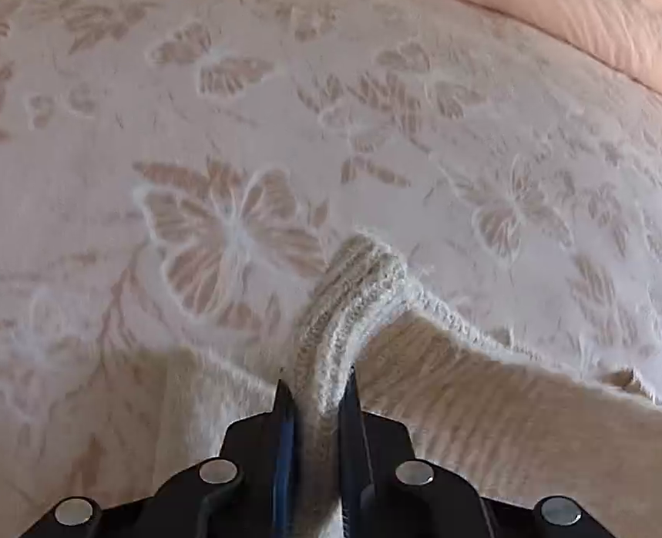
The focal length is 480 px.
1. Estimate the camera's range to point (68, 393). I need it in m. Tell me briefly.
The distance between the lens and point (68, 393) is 0.217 m.
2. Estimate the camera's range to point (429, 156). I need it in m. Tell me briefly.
The distance between the lens and point (429, 156) is 0.436 m.
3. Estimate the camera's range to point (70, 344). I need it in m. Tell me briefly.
The distance between the lens and point (70, 344) is 0.232 m.
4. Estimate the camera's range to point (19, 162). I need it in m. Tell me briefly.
The distance between the lens and point (19, 162) is 0.279 m.
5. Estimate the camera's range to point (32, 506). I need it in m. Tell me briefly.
The distance between the lens and point (32, 506) is 0.177 m.
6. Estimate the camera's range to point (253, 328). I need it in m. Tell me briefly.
The distance between the lens and point (253, 328) is 0.280 m.
